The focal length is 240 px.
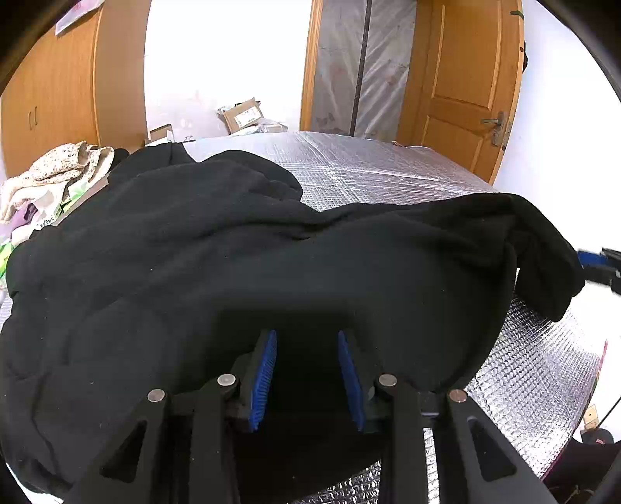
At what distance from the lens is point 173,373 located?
102 mm

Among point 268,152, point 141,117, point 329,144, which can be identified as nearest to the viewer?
point 268,152

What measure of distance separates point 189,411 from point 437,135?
1620 millimetres

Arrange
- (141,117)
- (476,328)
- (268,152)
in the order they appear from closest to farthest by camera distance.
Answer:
(476,328), (268,152), (141,117)

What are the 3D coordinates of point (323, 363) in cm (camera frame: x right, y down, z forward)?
(0.8, 4.8, 11.8)

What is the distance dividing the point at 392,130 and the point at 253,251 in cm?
195.5

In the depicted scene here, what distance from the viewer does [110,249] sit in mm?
128

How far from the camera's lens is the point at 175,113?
101.1 centimetres

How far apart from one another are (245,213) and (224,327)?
3.29 inches

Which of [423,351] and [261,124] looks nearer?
[423,351]

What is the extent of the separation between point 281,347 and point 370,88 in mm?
1909

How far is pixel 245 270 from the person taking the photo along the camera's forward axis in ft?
0.480

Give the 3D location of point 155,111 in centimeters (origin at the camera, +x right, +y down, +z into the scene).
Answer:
(-91.0, -95.1, 95.7)

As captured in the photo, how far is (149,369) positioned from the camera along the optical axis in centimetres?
10.0

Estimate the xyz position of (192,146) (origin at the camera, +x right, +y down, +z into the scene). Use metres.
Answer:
(-0.258, -0.280, 0.433)

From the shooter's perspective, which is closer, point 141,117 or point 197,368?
point 197,368

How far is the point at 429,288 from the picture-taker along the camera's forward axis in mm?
152

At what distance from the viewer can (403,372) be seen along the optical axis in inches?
4.58

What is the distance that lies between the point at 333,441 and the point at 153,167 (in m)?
0.342

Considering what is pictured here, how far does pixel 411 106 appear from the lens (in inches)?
52.17

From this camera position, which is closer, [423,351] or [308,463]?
[308,463]

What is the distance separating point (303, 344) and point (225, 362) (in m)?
0.042

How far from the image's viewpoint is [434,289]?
15.2cm
